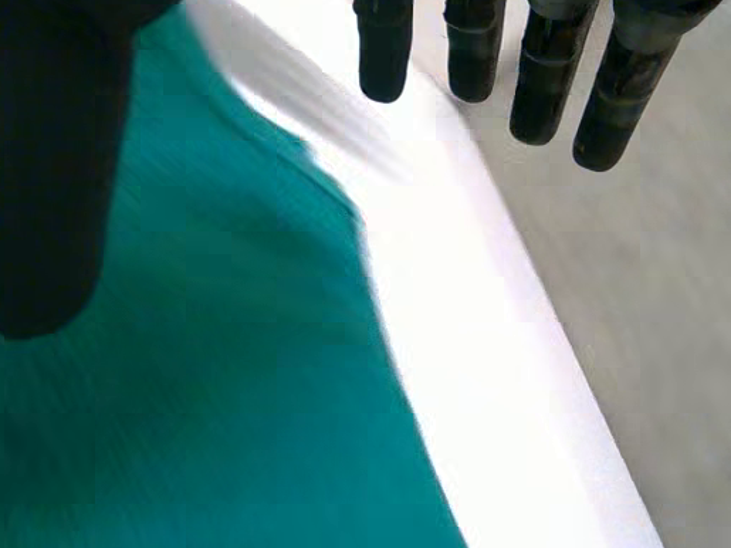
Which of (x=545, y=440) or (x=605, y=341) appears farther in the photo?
(x=605, y=341)

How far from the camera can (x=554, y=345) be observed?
0.580 m

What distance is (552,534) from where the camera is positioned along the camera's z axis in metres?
0.373

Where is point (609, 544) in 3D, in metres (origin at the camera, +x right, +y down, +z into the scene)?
(0.194, 0.215, 0.435)

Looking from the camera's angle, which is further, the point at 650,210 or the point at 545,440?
the point at 650,210

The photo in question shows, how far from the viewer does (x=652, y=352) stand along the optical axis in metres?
0.597

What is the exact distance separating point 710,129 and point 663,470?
391 millimetres

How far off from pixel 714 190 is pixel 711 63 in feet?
0.575

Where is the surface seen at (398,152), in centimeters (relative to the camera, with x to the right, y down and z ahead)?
(3.1, -11.6, 54.3)

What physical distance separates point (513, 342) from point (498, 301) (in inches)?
1.87

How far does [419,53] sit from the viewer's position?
751 millimetres

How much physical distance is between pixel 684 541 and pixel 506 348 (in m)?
0.258

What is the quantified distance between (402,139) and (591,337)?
315mm

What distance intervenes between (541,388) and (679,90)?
0.444 m

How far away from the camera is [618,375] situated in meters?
0.610

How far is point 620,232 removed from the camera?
673 millimetres

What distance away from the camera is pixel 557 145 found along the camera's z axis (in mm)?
782

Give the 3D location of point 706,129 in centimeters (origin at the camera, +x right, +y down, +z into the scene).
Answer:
(39.7, -16.8, 65.4)

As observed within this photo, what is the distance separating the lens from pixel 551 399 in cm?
50.6

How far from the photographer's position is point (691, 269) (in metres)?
0.605
